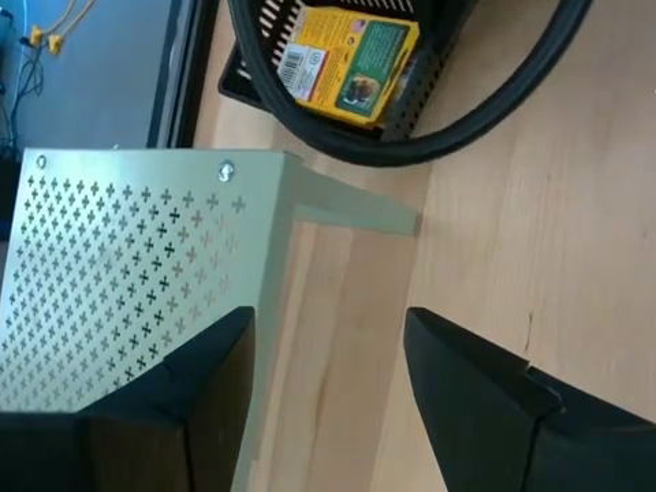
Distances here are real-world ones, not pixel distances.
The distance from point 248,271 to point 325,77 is 7.9 inches.
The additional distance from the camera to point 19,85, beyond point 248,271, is 94.9 inches.
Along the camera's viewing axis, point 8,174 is 92.0 inches out.
